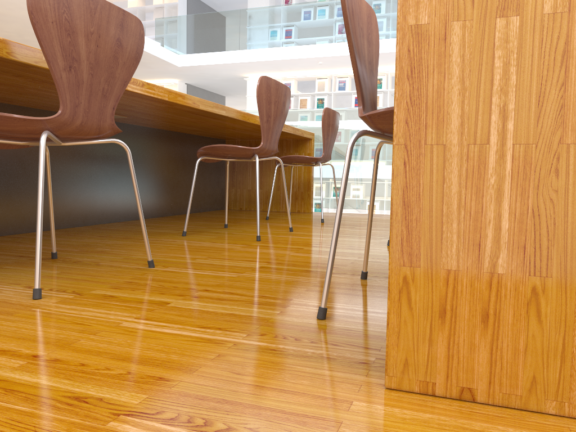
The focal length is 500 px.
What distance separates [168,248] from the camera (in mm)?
1824

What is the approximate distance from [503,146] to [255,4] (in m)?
10.5

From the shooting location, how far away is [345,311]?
101 centimetres

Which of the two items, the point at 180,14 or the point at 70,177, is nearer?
the point at 70,177

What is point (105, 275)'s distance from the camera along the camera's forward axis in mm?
1321

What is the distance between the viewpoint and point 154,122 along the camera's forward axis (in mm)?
2744

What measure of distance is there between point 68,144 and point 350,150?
0.76m

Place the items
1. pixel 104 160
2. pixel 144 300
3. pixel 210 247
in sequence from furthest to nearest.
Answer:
pixel 104 160
pixel 210 247
pixel 144 300

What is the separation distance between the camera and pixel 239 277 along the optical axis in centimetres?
133

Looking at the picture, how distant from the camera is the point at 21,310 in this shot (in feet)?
3.21

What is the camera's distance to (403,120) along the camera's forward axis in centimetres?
61

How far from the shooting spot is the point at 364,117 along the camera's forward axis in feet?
3.14

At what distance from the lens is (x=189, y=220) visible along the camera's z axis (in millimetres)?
3008

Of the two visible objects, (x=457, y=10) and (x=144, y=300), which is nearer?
(x=457, y=10)

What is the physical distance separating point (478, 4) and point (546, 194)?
0.23 metres

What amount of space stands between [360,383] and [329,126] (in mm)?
2541

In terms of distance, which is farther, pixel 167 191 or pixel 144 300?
pixel 167 191

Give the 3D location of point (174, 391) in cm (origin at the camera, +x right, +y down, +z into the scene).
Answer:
(-14, 22, 62)

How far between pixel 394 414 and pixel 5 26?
9.07 metres

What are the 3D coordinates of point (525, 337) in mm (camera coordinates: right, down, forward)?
(276, 141, 579)

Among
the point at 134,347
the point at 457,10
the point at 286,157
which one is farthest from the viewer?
the point at 286,157

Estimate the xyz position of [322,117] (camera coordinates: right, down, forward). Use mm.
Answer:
(206, -587, 2968)

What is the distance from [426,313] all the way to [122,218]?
2.49m
